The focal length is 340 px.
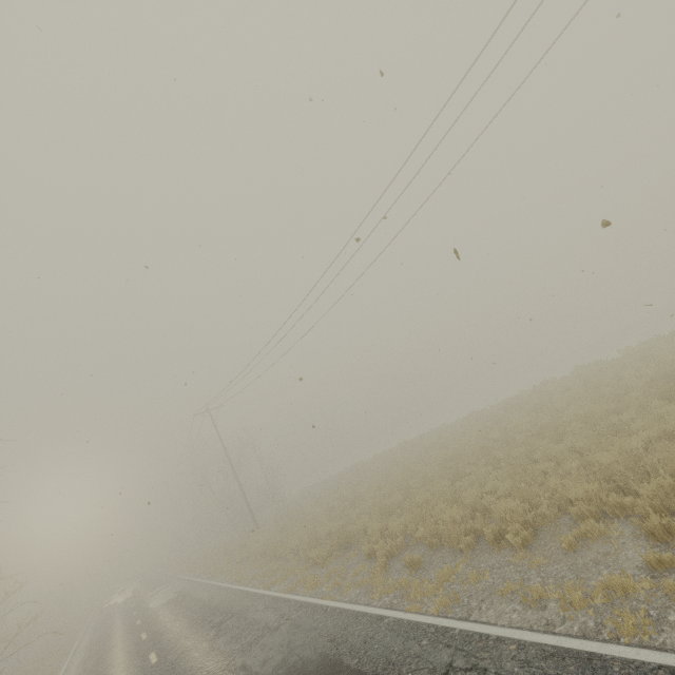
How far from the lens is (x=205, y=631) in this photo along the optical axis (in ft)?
38.0

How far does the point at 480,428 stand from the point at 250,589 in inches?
571

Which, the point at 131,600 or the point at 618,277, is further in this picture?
the point at 618,277

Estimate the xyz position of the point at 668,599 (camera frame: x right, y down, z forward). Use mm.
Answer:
(4156, 3294, 4242)

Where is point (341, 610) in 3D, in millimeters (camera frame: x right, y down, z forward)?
(89, 6545, 8102)

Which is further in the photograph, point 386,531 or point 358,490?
point 358,490

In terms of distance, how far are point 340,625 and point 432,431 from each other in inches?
947

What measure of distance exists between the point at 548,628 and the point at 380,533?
851cm

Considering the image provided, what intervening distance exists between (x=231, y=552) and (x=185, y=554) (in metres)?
25.4

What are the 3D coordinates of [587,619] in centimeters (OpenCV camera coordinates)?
(337, 379, 454)

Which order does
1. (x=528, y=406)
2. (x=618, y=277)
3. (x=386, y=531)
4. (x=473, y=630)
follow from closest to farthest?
(x=473, y=630), (x=386, y=531), (x=528, y=406), (x=618, y=277)

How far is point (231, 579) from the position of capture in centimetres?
1808

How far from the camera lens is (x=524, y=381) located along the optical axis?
1344 inches

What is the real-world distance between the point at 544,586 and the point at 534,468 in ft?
17.0

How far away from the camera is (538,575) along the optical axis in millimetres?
5898

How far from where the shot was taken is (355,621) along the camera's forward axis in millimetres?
7230

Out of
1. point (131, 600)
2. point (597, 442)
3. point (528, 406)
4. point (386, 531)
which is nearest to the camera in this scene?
point (597, 442)

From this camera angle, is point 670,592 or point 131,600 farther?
point 131,600

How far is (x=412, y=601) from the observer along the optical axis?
7.09 meters

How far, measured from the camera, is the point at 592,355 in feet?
87.8

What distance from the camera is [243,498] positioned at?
106ft
